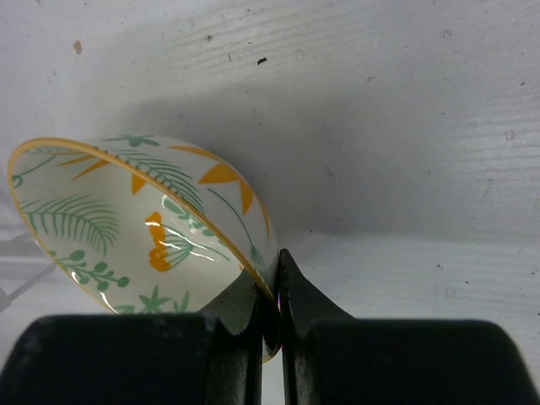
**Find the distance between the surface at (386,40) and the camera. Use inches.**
Depth: 4.4 inches.

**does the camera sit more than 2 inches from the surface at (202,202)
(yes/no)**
yes

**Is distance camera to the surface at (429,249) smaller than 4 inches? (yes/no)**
no

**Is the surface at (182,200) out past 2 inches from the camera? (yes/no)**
yes

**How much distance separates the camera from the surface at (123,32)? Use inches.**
Somewhere near 5.6 inches.

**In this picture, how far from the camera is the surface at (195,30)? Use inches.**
It's roughly 5.2 inches from the lens.

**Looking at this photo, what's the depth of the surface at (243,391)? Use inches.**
2.4 inches from the camera.

